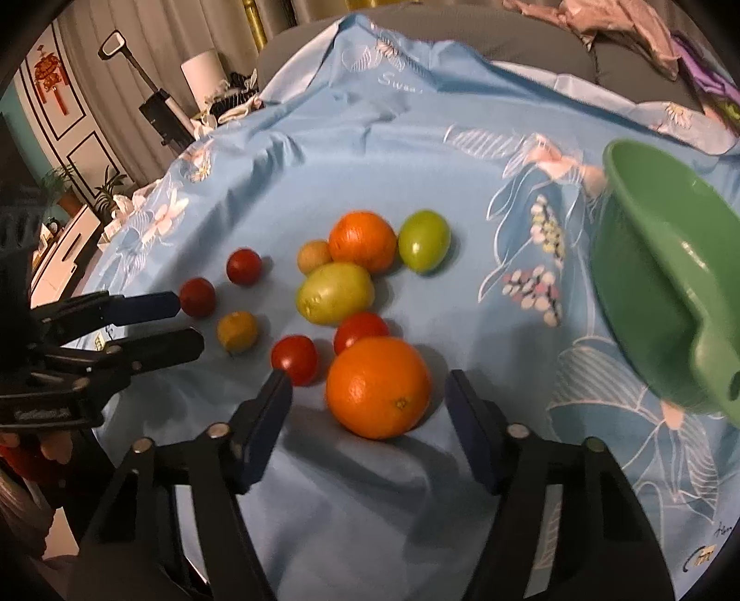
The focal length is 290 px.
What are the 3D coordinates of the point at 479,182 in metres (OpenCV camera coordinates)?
(0.097, -0.107, 0.226)

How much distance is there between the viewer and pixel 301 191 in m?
0.264

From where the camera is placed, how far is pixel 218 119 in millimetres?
537

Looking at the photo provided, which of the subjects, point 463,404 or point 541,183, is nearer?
point 463,404

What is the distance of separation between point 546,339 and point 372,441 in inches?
3.43

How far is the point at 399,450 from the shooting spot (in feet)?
0.328

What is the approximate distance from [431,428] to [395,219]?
0.513 ft

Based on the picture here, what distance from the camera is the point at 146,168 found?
4.890 ft

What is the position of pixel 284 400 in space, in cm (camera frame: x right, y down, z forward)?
(-3.4, 3.8, 10.2)

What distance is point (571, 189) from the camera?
166 millimetres

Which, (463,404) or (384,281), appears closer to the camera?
(463,404)

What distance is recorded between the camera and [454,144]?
0.234 metres

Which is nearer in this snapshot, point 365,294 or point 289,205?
point 365,294

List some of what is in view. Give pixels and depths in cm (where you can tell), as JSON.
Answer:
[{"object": "large orange", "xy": [378, 387], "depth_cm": 10.5}, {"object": "empty green bowl", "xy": [665, 286]}, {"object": "vacuum", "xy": [157, 110]}]

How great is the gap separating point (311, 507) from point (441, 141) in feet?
0.987

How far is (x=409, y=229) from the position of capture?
168 millimetres

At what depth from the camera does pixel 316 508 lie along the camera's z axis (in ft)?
0.353

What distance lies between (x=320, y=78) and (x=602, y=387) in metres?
0.662
